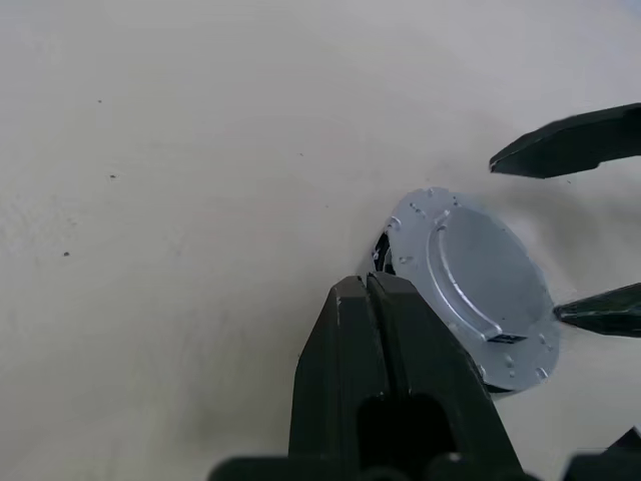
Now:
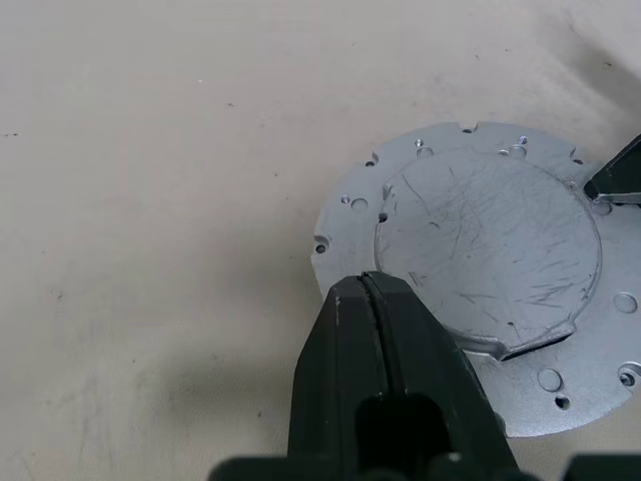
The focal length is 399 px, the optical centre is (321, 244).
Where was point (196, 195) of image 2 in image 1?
[292, 213]
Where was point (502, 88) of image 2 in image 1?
[509, 187]
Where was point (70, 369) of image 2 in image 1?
[199, 304]
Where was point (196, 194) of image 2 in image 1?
[292, 213]
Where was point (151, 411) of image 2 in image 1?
[248, 344]
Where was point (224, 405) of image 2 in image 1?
[296, 352]
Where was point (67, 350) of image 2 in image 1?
[198, 292]
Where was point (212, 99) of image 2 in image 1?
[309, 154]
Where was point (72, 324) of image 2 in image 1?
[203, 276]
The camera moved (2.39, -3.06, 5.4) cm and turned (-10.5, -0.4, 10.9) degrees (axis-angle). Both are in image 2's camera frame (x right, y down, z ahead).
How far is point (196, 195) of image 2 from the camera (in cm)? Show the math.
Match in image 1: (292, 213)
Lens distortion: small
With the camera's turn undone = (292, 213) rotated by (10.5, 0.4, -10.9) degrees = (281, 144)
Shift in x = 281 − 196 = 85 px
Pixels from centre = 281 − 321 = -40 px
Depth = (focal length × move right − pixels from centre × move ahead) ÷ shift = (399 × 2.39 − (-40) × 5.4) ÷ 85 = (953.61 − (-216)) ÷ 85 = 1169.61 ÷ 85 = 13.8 cm
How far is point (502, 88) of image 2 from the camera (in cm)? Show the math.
Match in image 1: (509, 187)
Lens distortion: small
With the camera's turn undone = (509, 187) rotated by (10.5, 0.4, -10.9) degrees = (500, 72)
Shift in y = 72 − 88 = -16 px
Pixels from centre = 72 − 244 = -172 px
Depth = (focal length × move down − pixels from centre × move ahead) ÷ shift = (399 × (-3.06) − (-172) × 5.4) ÷ (-16) = (-1220.94 − (-928.8)) ÷ (-16) = -292.14 ÷ (-16) = 18.3 cm
